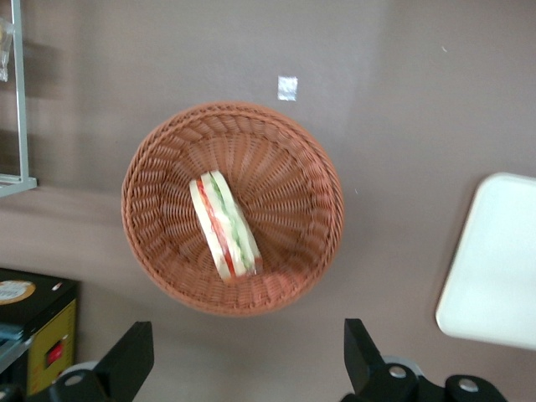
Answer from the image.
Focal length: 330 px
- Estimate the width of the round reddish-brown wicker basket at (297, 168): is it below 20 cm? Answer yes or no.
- No
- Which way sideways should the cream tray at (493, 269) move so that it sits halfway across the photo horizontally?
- Left
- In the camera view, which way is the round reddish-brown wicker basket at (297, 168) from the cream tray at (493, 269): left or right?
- Left
